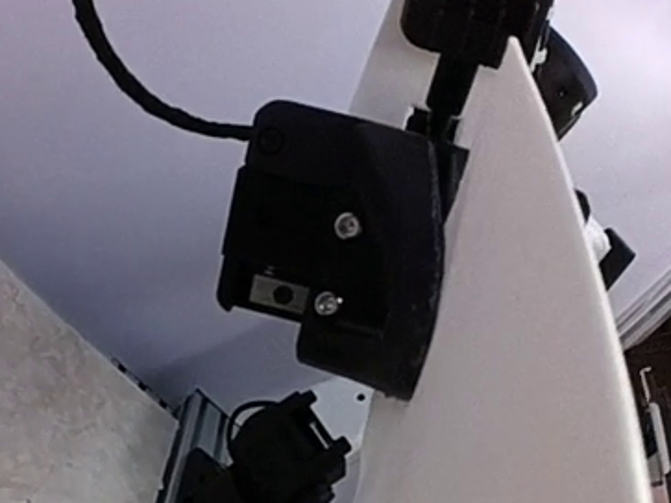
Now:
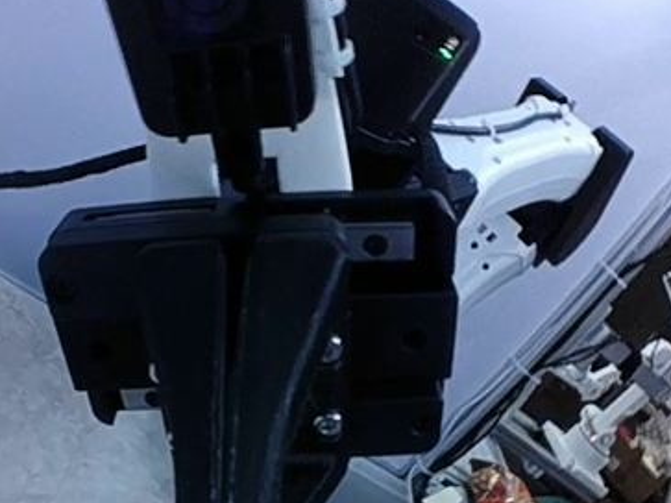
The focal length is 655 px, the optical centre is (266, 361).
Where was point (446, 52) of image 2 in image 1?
moved
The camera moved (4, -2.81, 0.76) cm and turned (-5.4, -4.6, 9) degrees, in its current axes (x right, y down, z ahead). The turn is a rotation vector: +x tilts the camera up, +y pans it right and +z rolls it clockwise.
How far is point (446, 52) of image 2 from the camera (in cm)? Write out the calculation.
Same point in image 1: it moved, so can't triangulate
Depth ≈ 19.3 cm
